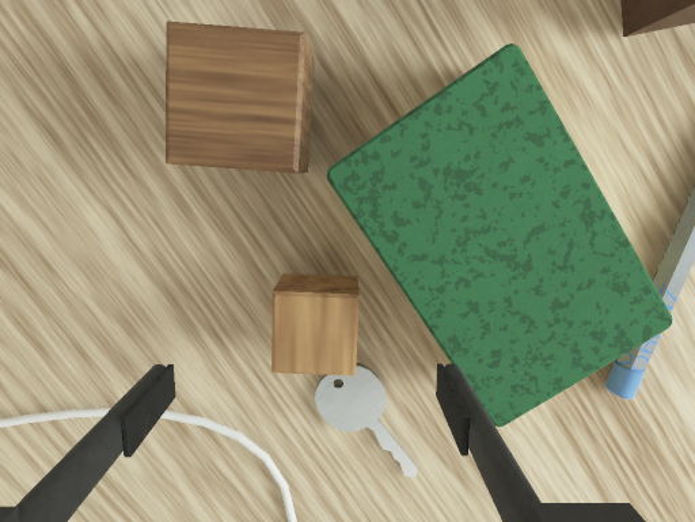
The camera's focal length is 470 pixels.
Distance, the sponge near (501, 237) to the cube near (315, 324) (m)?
Roughly 0.064 m.

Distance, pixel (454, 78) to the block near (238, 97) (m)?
Roughly 0.079 m.

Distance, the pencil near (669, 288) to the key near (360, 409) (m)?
Roughly 0.124 m.

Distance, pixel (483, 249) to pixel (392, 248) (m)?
Roughly 0.027 m.

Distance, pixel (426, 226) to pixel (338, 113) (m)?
Roughly 0.059 m.

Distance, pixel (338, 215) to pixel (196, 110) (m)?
Roughly 0.064 m.

